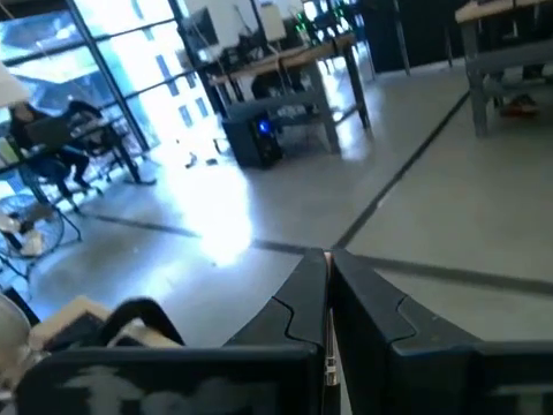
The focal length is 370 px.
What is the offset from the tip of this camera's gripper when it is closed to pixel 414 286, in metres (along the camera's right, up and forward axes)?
(0.554, -0.309, 1.414)

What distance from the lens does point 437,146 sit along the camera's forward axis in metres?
2.57

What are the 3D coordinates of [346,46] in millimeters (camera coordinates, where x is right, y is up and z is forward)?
(592, 1357, 3121)

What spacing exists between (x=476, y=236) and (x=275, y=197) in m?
1.47

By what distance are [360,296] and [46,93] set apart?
16.489 ft

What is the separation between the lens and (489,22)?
2165 mm

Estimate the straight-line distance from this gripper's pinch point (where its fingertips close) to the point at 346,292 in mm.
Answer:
25

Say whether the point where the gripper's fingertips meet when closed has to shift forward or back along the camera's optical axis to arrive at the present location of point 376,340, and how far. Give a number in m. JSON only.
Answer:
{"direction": "back", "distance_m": 0.044}

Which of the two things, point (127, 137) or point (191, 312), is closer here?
point (191, 312)

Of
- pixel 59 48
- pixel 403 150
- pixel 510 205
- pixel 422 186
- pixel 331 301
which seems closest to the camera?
pixel 331 301

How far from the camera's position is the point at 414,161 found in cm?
250.5

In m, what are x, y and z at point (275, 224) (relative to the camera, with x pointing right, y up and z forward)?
(0.000, -0.107, 2.424)

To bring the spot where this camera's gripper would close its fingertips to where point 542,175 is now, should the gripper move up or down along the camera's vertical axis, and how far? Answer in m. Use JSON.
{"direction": "up", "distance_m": 0.180}

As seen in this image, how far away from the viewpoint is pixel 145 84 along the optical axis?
16.334 feet

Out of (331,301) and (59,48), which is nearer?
(331,301)

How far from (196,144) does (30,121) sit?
1708 mm

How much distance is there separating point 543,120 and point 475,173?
2.474 ft

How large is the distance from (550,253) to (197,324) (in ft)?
5.09

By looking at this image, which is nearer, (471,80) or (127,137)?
(471,80)

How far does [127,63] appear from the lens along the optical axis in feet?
15.75

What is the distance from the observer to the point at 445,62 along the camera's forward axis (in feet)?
14.01

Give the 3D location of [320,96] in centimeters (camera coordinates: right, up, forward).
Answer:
(36.3, 90.2, 302.3)

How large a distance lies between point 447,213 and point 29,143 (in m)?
3.68

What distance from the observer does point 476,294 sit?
137.0cm

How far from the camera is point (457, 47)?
13.430ft

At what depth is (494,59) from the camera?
214.0 centimetres

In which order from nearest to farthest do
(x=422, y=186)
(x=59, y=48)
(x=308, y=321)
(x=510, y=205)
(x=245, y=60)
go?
(x=308, y=321)
(x=510, y=205)
(x=422, y=186)
(x=245, y=60)
(x=59, y=48)
